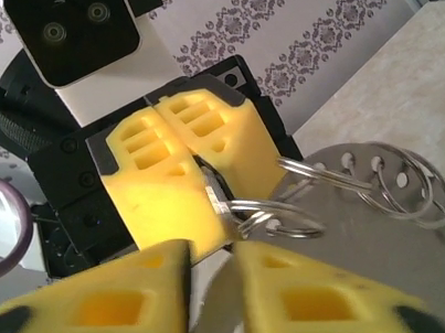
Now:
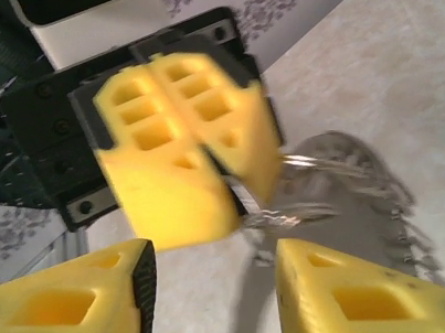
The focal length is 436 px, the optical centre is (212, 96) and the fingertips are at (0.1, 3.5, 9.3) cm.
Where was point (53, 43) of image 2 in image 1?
[75, 103]
